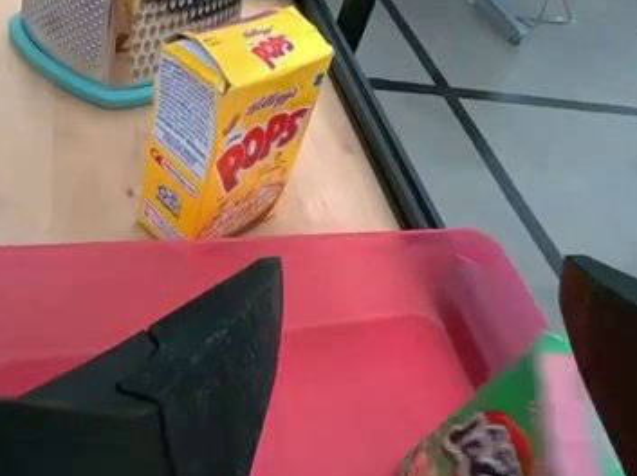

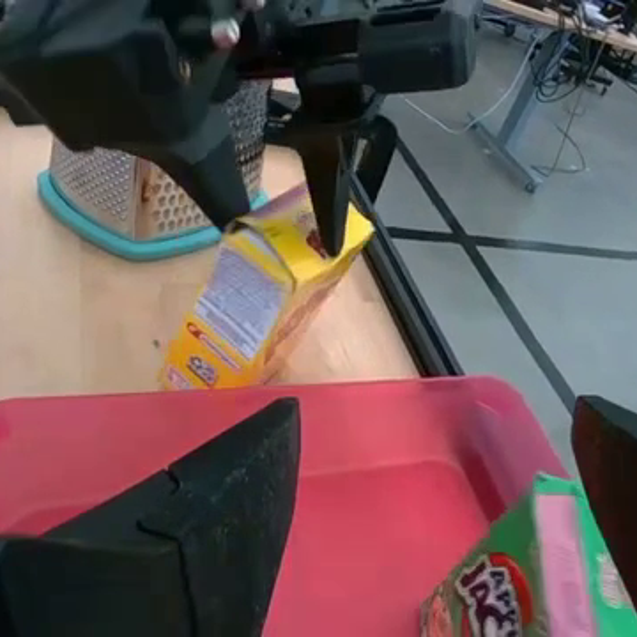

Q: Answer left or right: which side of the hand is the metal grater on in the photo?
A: left
